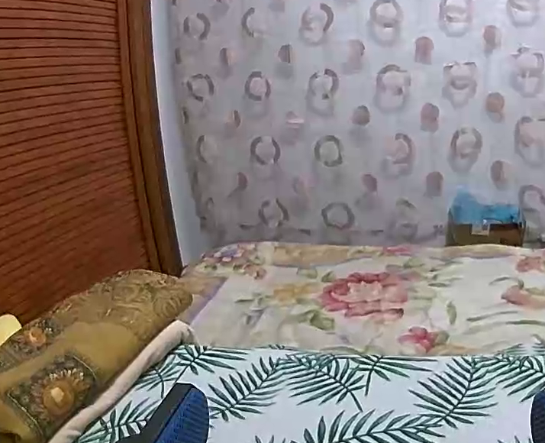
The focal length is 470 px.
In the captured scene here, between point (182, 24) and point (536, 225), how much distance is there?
1.947m

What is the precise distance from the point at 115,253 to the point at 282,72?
48.57 inches

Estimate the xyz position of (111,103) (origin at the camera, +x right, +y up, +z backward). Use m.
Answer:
(-0.466, 0.333, -1.295)

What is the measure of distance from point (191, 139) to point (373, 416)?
2191 millimetres

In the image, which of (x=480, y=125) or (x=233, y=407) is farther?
(x=480, y=125)

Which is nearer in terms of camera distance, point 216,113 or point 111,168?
point 111,168

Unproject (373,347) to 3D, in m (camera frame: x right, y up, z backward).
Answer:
(0.199, -0.252, -0.930)

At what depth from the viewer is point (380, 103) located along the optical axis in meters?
2.046

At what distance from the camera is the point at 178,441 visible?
4.10 inches

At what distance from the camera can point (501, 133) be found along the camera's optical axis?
1.893 metres

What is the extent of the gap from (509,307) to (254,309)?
2.028ft

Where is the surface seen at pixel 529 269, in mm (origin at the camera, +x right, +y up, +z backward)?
(715, -129, -1214)

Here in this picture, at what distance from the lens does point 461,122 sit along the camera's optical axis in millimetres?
1943

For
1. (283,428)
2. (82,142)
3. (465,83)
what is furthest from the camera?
(465,83)

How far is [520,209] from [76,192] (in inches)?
69.13

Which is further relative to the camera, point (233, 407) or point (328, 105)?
point (328, 105)

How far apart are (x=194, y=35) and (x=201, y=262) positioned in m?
1.281

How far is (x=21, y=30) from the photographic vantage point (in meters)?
0.943

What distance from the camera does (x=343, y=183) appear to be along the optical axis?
85.82 inches

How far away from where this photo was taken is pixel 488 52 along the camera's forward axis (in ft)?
6.022

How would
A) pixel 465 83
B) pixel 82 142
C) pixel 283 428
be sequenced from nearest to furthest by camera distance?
1. pixel 283 428
2. pixel 82 142
3. pixel 465 83

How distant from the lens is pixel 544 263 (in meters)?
1.240

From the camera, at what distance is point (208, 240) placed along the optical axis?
248.4 centimetres
